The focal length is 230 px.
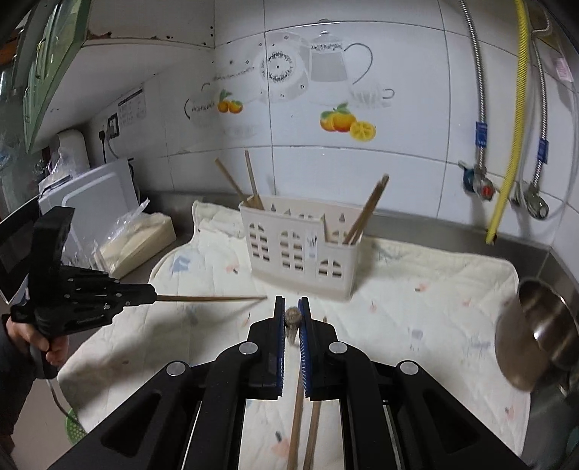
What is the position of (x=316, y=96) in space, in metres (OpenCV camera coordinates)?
(0.048, -0.247, 0.358)

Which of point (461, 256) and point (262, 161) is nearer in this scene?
point (461, 256)

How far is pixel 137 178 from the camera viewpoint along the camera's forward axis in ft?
2.150

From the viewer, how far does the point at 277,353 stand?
0.075m

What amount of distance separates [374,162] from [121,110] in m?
0.791

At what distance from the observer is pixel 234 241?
20.30 inches

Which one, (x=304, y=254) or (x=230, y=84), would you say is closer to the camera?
(x=304, y=254)

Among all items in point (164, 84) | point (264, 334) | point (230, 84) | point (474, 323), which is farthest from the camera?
point (164, 84)

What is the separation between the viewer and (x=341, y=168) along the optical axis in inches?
16.05

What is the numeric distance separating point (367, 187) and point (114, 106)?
85.9 cm

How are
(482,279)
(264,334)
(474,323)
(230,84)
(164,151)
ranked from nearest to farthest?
(264,334) → (474,323) → (482,279) → (230,84) → (164,151)

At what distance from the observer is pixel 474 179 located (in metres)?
0.286

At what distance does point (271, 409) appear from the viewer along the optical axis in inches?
8.25

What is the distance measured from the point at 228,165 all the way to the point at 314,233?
292 millimetres

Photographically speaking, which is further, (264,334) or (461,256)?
(461,256)

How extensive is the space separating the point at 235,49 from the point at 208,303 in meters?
0.502

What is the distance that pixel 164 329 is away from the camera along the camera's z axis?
0.315 meters

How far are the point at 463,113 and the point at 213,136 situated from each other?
50.5 centimetres

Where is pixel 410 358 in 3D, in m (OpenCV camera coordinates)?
(0.165, 0.165, 0.251)

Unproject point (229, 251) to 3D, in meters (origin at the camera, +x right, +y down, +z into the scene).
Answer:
(-0.131, 0.035, 0.498)

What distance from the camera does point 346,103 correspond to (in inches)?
13.55

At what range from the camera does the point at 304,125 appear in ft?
1.293

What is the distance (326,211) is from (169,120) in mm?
477
